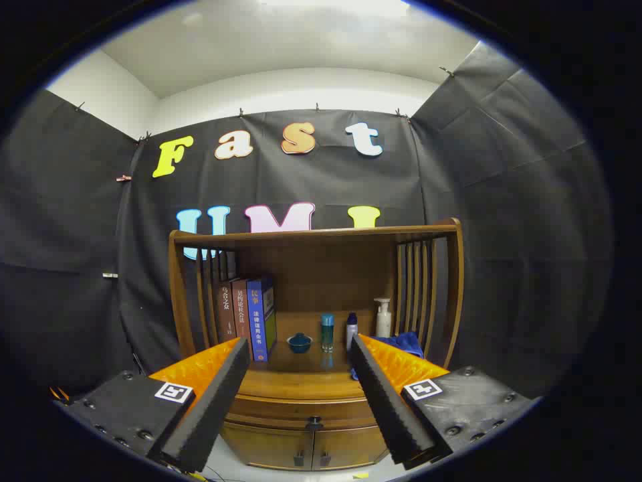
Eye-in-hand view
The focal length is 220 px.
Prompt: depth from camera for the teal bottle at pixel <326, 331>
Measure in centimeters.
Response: around 58.0 centimeters

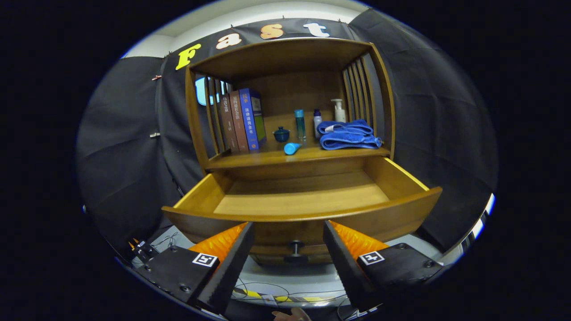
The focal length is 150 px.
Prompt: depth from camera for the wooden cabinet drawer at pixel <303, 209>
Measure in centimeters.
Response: around 34.2 centimeters

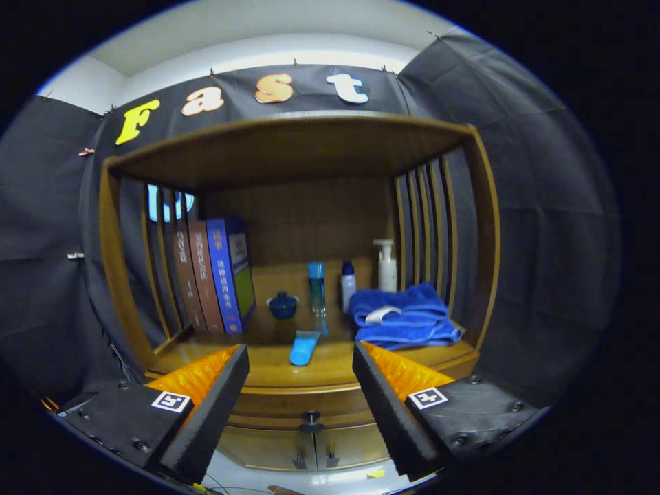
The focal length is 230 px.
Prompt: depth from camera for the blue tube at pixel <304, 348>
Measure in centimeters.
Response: around 31.6 centimeters

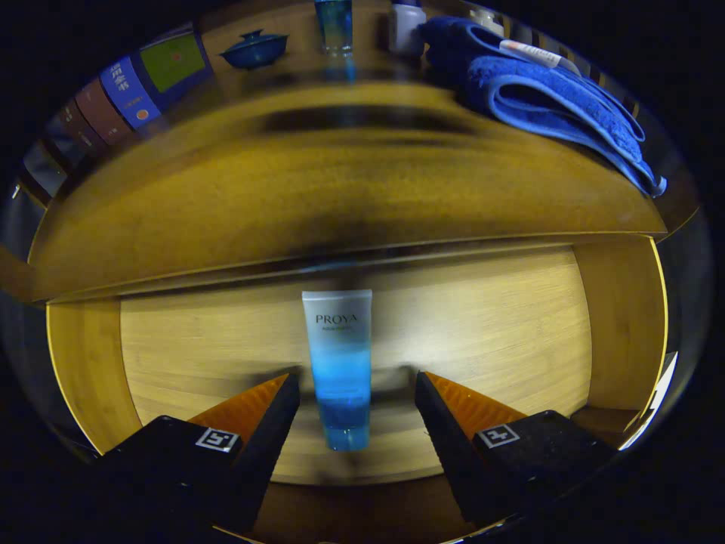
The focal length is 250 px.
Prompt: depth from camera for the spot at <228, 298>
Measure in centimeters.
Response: around 17.8 centimeters

